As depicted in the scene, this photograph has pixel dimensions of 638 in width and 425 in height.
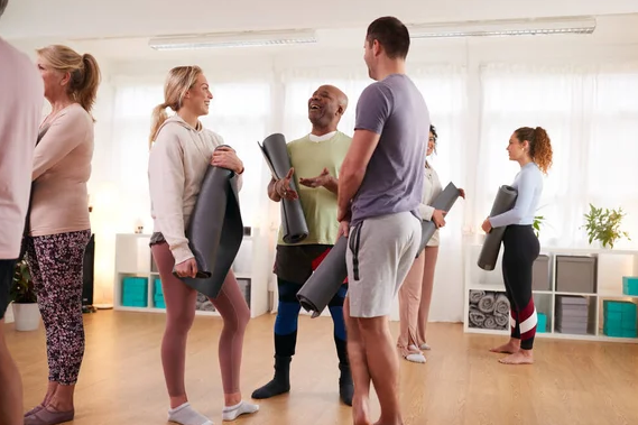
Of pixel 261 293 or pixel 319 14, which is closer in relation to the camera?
pixel 319 14

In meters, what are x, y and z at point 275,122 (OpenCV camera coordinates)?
(-0.43, -0.88, 6.91)

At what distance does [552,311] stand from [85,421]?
391 cm

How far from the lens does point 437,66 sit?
657 centimetres

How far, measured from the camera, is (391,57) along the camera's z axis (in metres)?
2.47

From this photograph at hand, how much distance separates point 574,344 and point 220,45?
3891 mm

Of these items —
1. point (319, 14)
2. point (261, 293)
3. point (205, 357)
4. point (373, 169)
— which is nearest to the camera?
point (373, 169)

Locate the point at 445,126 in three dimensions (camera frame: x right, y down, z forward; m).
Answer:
(1.19, -0.81, 6.56)

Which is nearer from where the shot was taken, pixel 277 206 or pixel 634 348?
pixel 634 348

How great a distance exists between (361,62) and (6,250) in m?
5.30

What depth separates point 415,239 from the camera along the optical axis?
248cm

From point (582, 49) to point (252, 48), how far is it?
307 centimetres

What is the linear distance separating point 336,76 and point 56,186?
436cm

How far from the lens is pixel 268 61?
6.97 metres

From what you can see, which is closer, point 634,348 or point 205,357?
point 205,357

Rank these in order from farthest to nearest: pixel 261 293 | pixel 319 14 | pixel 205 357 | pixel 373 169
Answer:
pixel 261 293, pixel 319 14, pixel 205 357, pixel 373 169

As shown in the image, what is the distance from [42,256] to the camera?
109 inches

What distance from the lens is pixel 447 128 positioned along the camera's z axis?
6548 millimetres

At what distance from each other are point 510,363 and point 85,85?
3.02m

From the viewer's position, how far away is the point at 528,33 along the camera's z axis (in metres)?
5.71

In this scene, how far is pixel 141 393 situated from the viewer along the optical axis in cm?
340

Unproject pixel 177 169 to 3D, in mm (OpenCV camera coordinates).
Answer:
(-533, -161, 2655)

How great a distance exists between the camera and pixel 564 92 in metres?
6.30
